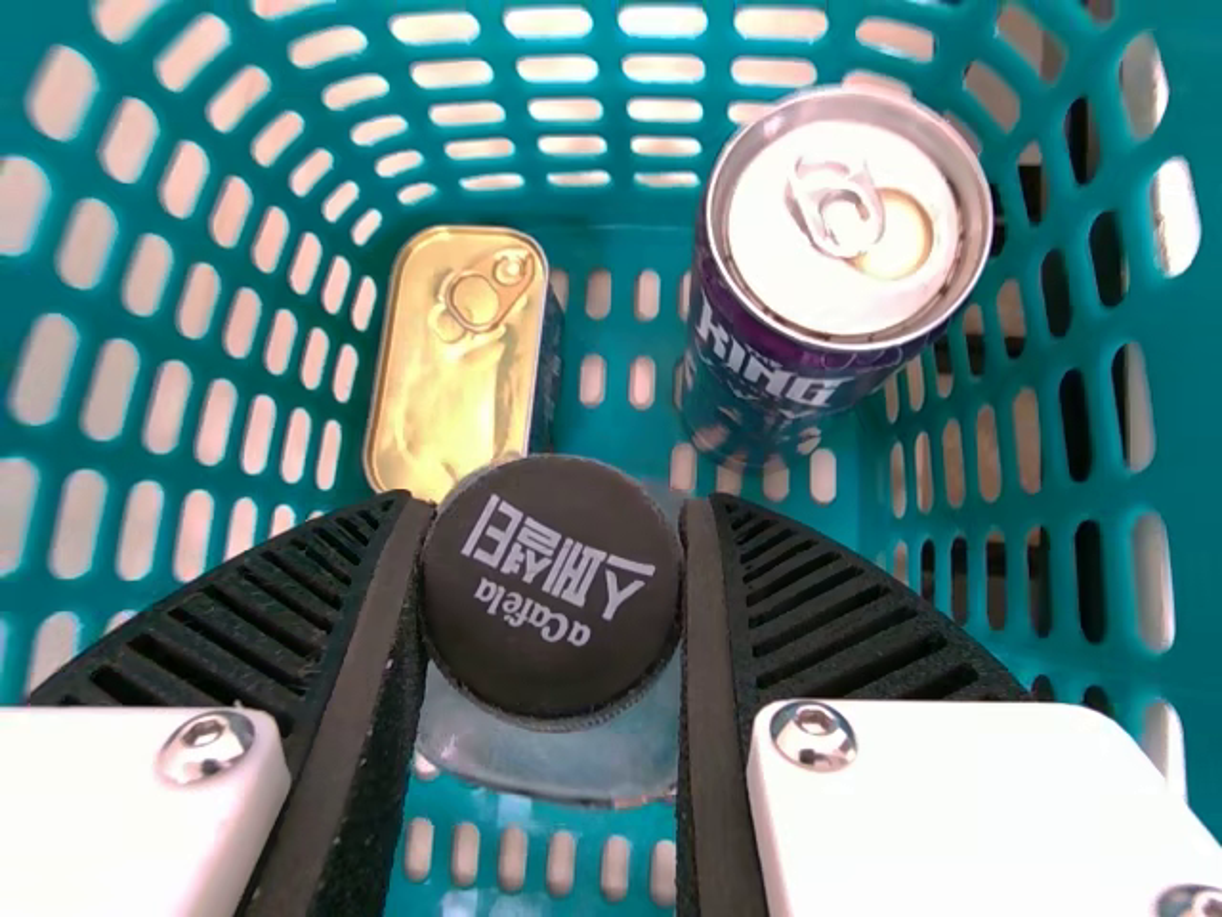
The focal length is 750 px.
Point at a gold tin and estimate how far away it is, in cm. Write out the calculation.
Location: (455, 342)
Edge pixels: (380, 352), (535, 374)
Span in pixels = √((535 - 380)² + (374 - 352)²) = 157 px
Real span ≈ 5.5 cm
Distance = focal length · real span / span in pixels = 750 · 5.5 / 157 = 26.3 cm
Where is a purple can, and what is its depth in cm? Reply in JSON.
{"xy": [839, 247], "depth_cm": 14.4}
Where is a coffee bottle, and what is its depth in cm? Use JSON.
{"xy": [550, 610], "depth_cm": 10.4}
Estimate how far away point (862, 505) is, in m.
0.280
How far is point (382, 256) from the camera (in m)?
0.293
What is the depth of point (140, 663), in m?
0.081
